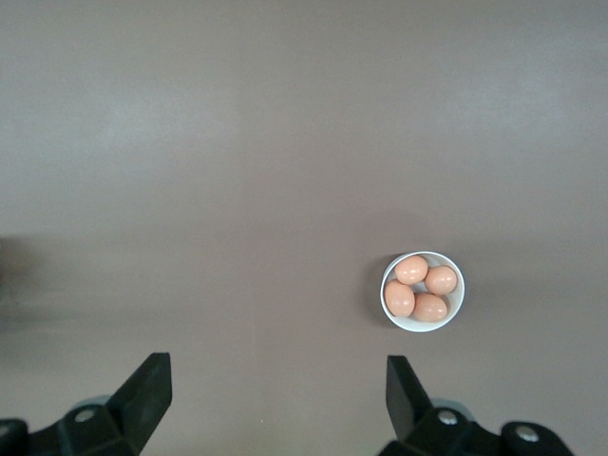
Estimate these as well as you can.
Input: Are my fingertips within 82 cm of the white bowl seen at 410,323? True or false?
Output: true
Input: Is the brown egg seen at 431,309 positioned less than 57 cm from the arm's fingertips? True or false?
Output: true
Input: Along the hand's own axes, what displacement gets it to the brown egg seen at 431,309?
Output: 19.0 cm to the right, 9.2 cm down and 34.0 cm forward
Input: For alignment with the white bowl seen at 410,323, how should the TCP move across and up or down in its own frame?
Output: 16.5 cm to the right and 11.8 cm down
